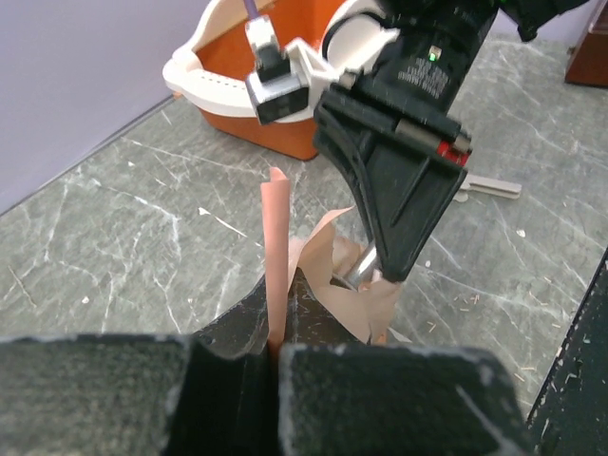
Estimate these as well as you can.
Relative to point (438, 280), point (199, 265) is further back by 68 millimetres.
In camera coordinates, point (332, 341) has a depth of 78 millimetres.
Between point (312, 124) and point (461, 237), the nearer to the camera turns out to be point (461, 237).
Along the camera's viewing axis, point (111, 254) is 485 millimetres out.
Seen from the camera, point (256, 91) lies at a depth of 256 millimetres.
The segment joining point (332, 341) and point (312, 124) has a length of 425 millimetres.
